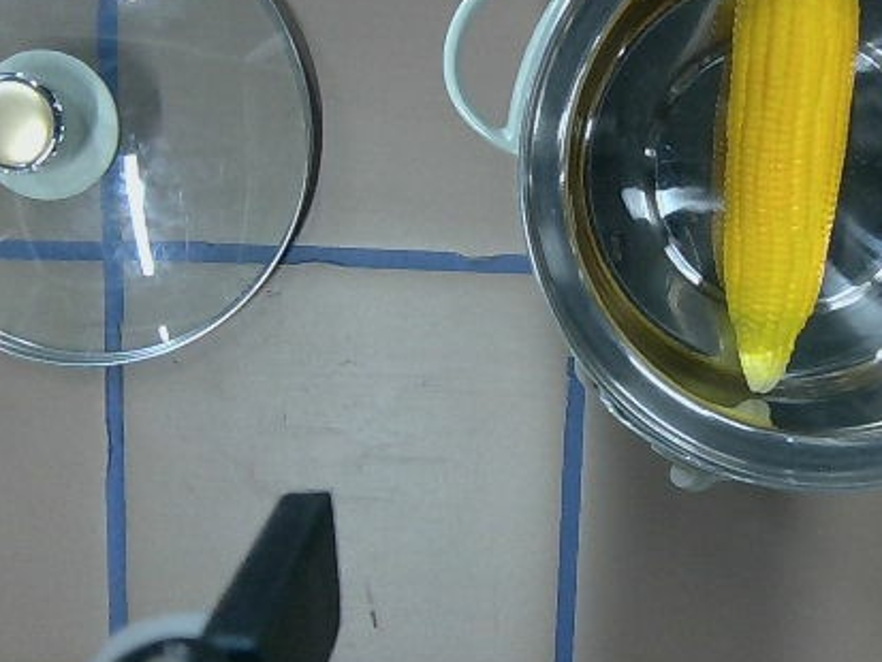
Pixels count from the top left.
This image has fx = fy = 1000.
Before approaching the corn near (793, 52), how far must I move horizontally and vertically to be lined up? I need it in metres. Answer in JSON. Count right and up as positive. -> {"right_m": 0.074, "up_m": 0.075}
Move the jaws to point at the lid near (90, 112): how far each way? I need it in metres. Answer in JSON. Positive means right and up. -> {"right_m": -0.237, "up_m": 0.049}
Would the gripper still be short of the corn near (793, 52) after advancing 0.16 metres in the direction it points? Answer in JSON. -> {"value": true}
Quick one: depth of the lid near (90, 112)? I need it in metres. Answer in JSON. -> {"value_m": 0.461}
